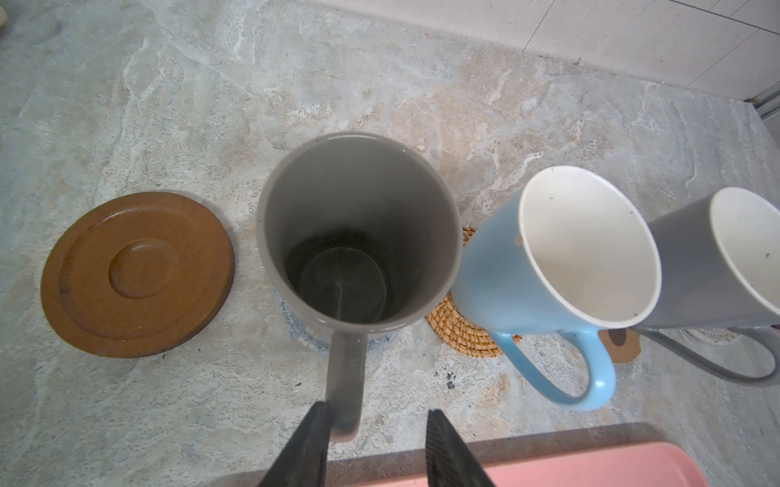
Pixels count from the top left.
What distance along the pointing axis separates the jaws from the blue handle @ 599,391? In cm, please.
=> around 2.4 centimeters
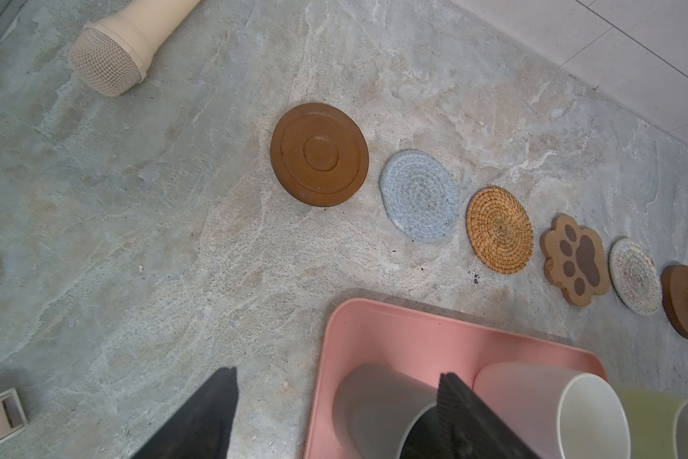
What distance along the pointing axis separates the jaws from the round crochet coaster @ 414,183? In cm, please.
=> around 26.1 centimeters
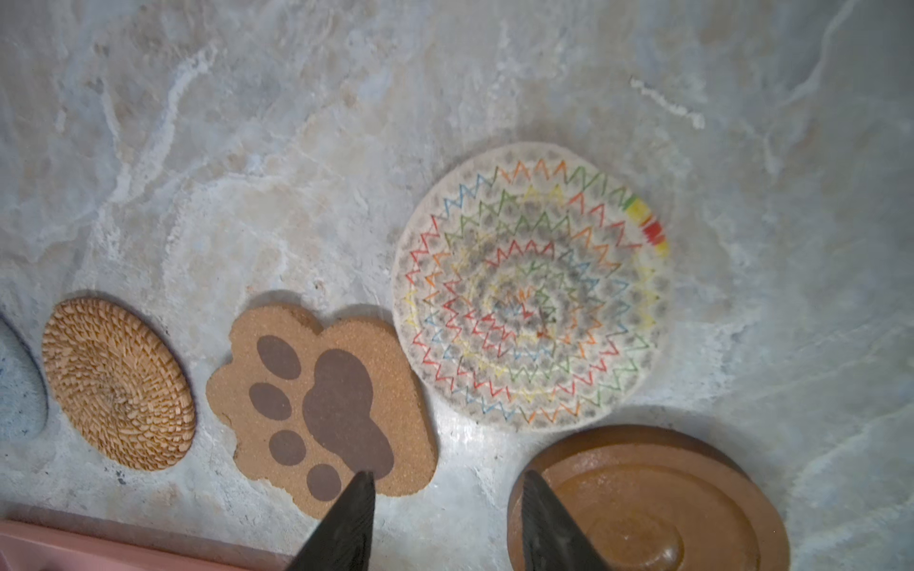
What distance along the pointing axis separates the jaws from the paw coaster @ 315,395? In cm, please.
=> around 6.4 centimeters
